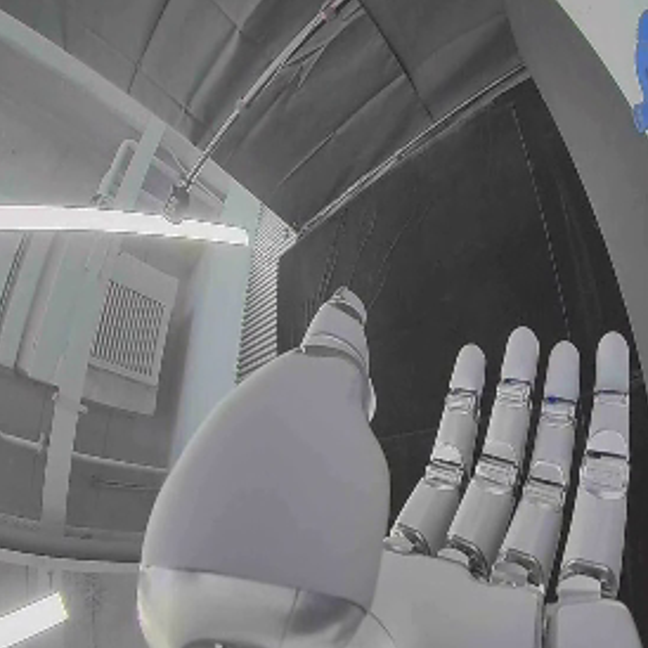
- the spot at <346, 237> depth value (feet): 4
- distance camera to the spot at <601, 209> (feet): 1
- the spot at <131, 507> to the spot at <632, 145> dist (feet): 9
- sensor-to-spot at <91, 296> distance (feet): 6
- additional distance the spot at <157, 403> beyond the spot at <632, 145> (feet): 7
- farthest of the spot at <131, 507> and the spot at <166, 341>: spot at <166, 341>
